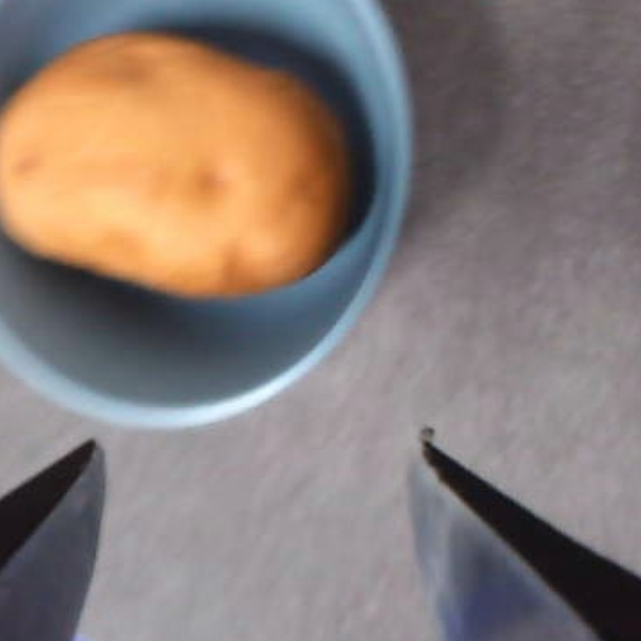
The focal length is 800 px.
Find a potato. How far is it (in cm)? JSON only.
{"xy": [165, 165], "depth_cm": 17.6}
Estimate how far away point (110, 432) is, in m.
0.25
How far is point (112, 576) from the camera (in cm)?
25.9
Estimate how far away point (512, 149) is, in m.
0.21
